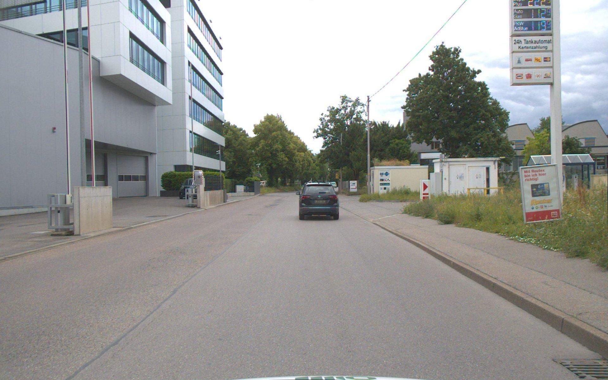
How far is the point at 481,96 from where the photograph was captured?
50.4 m

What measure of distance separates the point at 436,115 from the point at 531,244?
41.0 meters

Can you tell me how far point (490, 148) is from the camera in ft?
157

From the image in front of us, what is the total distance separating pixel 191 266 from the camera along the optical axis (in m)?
9.91

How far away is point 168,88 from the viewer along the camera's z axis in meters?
45.6

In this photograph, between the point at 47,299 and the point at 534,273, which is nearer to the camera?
the point at 47,299

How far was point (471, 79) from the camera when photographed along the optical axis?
4881cm

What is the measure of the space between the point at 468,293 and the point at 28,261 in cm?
879

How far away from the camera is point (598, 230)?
9.21 meters

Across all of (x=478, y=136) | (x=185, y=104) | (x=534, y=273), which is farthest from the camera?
(x=185, y=104)

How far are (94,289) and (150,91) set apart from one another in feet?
115

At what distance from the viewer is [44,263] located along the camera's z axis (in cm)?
1041

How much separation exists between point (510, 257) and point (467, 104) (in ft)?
140

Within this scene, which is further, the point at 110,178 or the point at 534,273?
the point at 110,178

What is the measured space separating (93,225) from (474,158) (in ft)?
109

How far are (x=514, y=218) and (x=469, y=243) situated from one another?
2.97m

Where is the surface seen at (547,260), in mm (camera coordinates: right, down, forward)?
(4121, 1210, 8850)

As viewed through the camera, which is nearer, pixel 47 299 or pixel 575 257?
pixel 47 299

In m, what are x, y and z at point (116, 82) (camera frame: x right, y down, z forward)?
(-13.62, -7.02, 36.09)

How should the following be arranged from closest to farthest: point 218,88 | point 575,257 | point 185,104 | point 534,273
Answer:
point 534,273 < point 575,257 < point 185,104 < point 218,88

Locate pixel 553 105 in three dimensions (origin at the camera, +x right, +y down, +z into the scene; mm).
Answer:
(7442, -2352, 15588)

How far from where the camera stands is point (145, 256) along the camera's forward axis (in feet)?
37.3

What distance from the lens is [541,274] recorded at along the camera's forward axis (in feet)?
25.1
